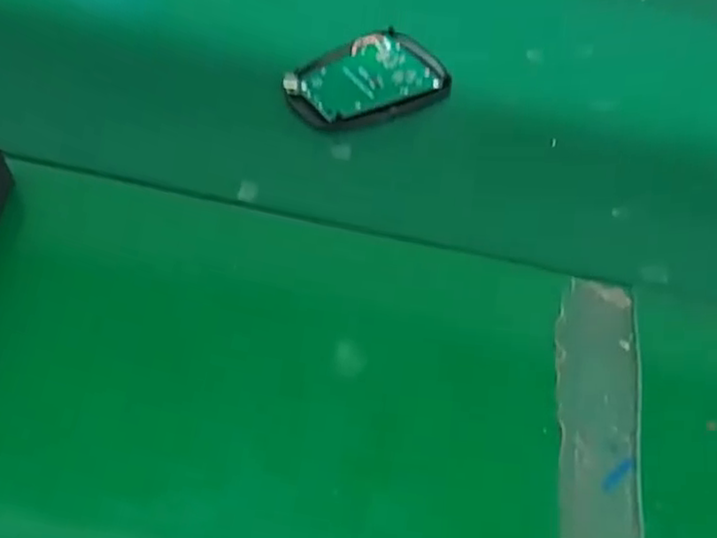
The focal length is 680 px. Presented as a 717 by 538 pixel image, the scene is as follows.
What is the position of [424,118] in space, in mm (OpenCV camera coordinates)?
(39, -88, 399)

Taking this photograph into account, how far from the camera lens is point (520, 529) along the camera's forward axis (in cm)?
25.4

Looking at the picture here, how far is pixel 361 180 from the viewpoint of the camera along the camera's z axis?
0.364m

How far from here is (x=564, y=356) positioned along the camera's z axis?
303 millimetres

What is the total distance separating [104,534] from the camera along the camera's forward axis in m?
0.238

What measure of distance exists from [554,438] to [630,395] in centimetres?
4.4

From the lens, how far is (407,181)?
36.8 cm

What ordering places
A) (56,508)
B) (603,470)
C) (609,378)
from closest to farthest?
(56,508), (603,470), (609,378)

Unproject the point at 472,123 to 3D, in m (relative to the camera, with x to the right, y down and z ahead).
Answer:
(0.066, -0.085, 0.396)

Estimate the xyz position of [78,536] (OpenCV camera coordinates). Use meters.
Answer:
(-0.097, 0.093, 0.237)

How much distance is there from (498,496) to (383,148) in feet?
0.652

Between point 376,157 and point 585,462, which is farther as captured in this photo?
point 376,157

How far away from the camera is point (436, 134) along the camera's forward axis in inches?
15.33

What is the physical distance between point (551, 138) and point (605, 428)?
7.24 inches

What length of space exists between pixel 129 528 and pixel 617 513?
0.591 feet

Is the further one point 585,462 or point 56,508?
point 585,462

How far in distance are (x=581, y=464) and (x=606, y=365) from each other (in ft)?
0.169

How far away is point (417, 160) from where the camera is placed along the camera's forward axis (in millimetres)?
378

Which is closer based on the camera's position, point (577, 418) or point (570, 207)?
point (577, 418)

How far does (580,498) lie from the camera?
262 mm

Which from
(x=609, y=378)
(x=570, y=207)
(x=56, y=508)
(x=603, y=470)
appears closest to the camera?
(x=56, y=508)

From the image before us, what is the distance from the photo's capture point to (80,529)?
0.239 metres

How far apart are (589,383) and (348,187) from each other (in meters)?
0.155
